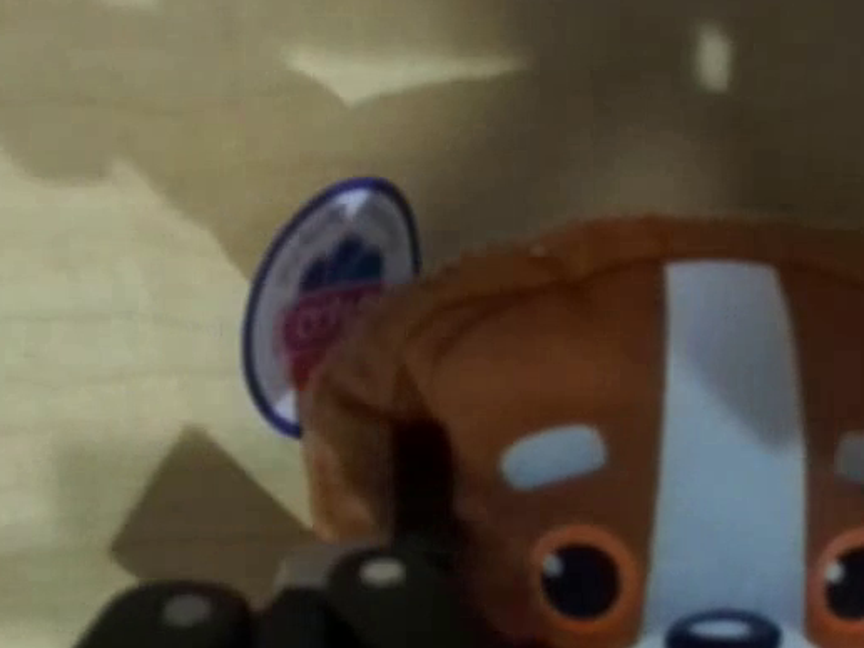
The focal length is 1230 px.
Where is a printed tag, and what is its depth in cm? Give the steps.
Location: (345, 254)
Opposite edges: (249, 388), (395, 188)
Span in the image = √((395 − 249)² + (388 − 188)²) = 248 px
Physical span ≈ 3.6 cm
Depth = focal length × physical span / span in the image = 1230 × 3.6 / 248 = 17.9 cm
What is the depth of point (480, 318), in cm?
14.4
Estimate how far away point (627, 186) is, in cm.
18.0
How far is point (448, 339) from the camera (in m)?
0.144
